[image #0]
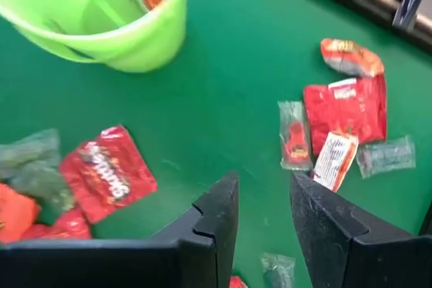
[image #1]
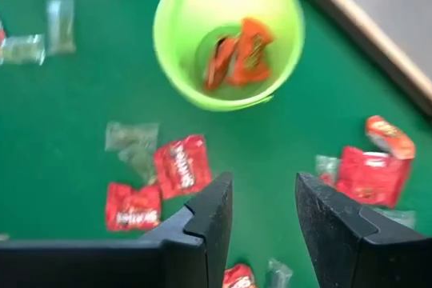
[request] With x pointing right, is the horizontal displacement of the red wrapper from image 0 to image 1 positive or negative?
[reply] Positive
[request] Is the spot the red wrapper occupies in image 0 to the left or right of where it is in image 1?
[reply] Left
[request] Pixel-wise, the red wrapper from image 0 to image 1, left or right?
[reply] Right
